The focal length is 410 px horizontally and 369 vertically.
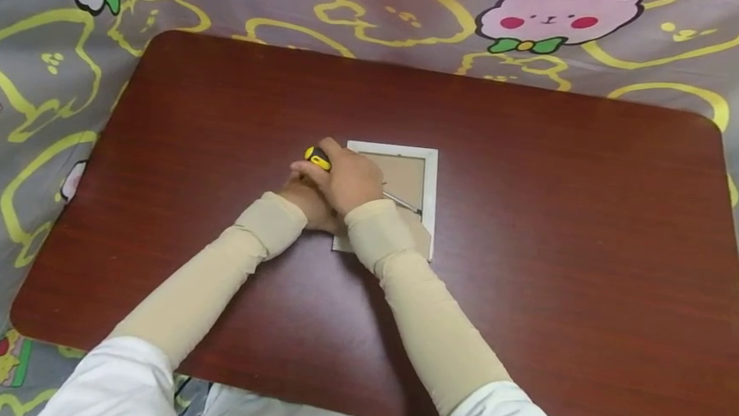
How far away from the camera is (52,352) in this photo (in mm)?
627

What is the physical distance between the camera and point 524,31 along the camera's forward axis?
22.24 inches

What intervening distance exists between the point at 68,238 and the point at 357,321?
44.2cm

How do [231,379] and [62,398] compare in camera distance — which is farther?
[231,379]

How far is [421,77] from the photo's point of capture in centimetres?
73.8

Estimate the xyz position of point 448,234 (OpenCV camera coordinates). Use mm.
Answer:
(119, 43, 649)

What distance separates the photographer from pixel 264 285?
1.919ft

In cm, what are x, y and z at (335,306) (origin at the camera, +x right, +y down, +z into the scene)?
(-4.9, 15.2, 58.5)

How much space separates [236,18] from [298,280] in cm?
49.1

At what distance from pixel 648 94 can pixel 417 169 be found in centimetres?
41.8

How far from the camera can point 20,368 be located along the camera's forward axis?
0.573m

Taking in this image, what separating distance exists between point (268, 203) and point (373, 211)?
131 millimetres

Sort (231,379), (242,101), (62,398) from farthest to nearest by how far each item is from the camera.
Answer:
(242,101) → (231,379) → (62,398)

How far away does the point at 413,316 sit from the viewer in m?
0.444

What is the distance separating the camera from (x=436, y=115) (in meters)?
0.704

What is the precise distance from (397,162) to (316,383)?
1.180ft

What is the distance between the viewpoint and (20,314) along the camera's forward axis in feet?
1.780

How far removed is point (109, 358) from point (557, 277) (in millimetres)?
561

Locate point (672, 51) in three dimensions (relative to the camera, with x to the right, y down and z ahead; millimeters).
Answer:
(413, -240, 578)

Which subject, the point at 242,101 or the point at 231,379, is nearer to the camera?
the point at 231,379

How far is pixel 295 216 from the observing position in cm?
49.5

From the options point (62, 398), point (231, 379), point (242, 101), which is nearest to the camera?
point (62, 398)
